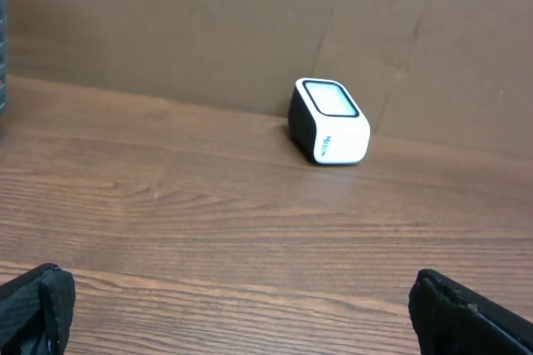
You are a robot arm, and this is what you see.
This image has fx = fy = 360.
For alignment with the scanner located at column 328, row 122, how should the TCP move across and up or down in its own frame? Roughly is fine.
Right by 5 inches, down by 4 inches.

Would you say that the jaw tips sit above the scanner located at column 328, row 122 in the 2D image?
No.

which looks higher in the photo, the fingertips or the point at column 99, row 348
The fingertips.

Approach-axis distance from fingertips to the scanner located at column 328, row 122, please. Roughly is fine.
Approx. 15 inches.

